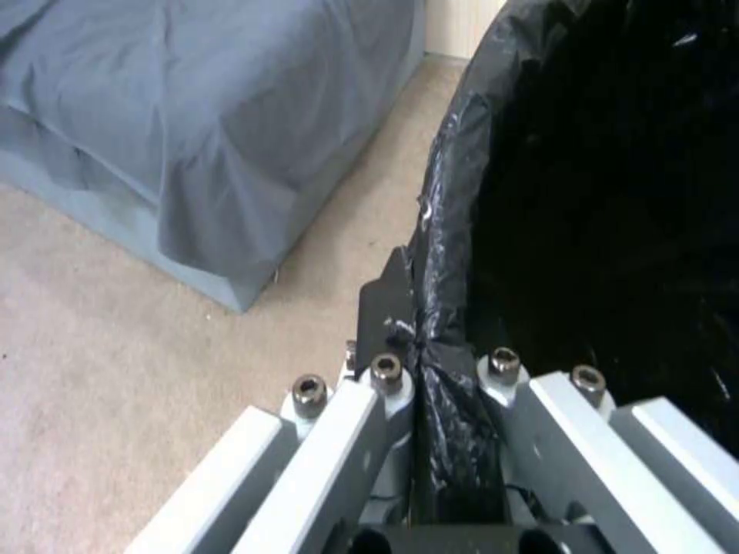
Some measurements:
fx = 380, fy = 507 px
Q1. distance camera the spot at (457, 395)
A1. It's roughly 9.5 centimeters from the lens.

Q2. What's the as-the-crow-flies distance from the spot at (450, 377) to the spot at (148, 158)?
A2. approx 47.3 centimeters

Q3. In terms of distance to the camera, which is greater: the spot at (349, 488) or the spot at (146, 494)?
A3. The more distant is the spot at (146, 494).

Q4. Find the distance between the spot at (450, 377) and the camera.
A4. About 9.7 centimeters.

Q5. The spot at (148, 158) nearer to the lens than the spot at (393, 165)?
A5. Yes

